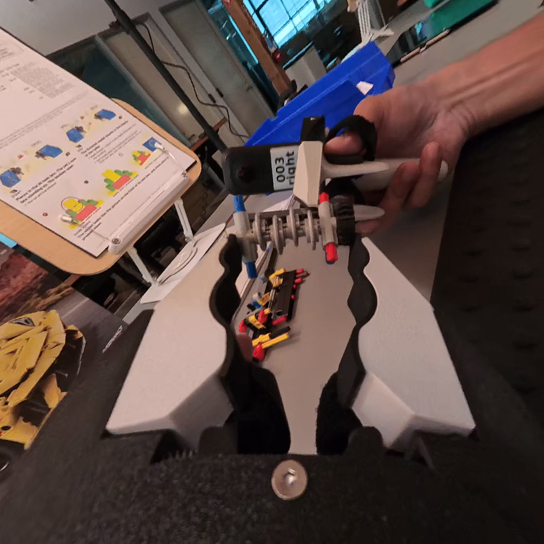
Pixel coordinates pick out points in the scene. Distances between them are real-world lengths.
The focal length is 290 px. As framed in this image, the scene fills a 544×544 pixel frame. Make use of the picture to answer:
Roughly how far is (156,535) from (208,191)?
14.268 ft

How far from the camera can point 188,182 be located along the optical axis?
2.016 ft

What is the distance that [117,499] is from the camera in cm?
4.9

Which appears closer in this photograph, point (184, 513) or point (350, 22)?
point (184, 513)

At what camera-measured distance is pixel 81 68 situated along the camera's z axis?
3.87 m

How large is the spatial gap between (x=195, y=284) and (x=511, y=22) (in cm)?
68.0

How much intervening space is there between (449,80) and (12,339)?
55.8 cm

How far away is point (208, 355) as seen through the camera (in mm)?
78

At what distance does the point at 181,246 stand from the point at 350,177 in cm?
285.6

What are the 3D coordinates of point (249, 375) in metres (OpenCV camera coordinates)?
(-0.014, 0.072, 0.204)

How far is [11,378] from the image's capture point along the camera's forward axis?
38.3 cm

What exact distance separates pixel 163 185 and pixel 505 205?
560mm

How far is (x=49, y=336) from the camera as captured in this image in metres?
0.42

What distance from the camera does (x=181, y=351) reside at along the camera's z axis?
3.16 inches

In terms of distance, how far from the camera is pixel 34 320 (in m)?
0.42

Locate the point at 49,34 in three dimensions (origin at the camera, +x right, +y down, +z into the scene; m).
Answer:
(-2.461, -2.663, 3.534)

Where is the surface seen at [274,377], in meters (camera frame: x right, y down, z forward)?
(0.003, 0.089, 0.249)

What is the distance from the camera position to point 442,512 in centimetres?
4.3

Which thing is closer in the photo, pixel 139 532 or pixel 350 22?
pixel 139 532

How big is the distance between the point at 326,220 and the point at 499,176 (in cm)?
17.6
